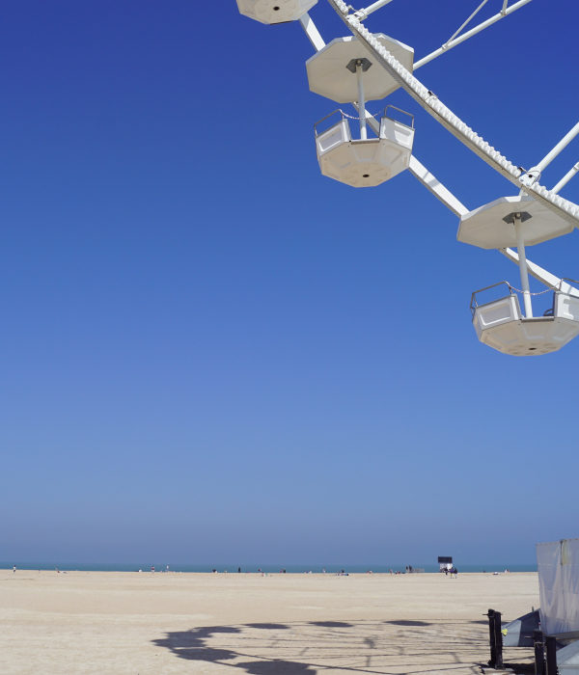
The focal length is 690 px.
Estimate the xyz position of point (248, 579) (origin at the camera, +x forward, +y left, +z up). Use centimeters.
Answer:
(7156, 423, -2493)

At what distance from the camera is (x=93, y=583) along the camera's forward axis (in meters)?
53.0

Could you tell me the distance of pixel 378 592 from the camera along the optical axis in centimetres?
4391

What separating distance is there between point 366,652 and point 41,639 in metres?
8.77

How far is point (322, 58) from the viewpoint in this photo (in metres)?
14.1

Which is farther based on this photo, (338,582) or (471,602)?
(338,582)

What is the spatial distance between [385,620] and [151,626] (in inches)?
313

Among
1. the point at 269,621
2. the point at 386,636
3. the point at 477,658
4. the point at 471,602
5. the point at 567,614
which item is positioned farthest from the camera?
the point at 471,602

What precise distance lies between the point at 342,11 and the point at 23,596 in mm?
33897

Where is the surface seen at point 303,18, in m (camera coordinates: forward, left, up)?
(14.73, -0.30, 6.77)

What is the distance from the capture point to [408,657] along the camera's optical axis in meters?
15.6

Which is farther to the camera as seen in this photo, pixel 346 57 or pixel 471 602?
pixel 471 602

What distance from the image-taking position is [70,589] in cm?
4356

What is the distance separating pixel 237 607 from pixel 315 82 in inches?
924

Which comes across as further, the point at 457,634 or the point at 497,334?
the point at 457,634

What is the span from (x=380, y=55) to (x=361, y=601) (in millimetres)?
30389

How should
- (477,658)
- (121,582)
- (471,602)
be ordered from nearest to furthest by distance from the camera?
(477,658) → (471,602) → (121,582)

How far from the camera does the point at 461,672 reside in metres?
13.5

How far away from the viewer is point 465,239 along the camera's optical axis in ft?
48.1

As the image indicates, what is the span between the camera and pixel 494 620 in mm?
14016

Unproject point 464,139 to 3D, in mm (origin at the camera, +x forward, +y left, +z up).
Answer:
(9820, -2479, 2807)

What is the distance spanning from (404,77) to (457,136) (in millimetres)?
1355

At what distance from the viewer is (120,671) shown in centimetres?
1420
